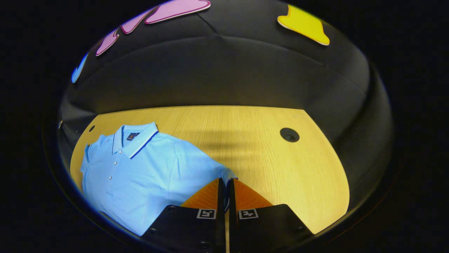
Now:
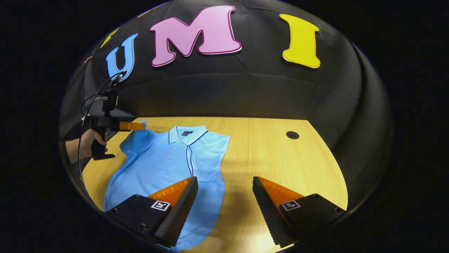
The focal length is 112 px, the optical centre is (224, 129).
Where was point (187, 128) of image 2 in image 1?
[134, 128]
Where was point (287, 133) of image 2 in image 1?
[282, 131]
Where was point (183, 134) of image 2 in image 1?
[128, 138]
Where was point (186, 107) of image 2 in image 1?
[137, 97]
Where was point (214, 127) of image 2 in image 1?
[169, 125]
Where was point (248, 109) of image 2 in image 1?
[219, 94]
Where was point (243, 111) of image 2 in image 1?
[212, 97]
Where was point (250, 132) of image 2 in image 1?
[223, 132]
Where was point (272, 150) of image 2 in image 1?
[258, 167]
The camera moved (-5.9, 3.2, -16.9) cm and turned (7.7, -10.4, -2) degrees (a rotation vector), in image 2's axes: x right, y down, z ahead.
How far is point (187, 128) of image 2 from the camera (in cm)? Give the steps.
Same point in image 1: (134, 128)
Lens distortion: too large to triangulate
Depth ≈ 48.9 cm
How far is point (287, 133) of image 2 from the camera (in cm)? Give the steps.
Same point in image 1: (282, 131)
Lens distortion: too large to triangulate
Depth ≈ 40.6 cm
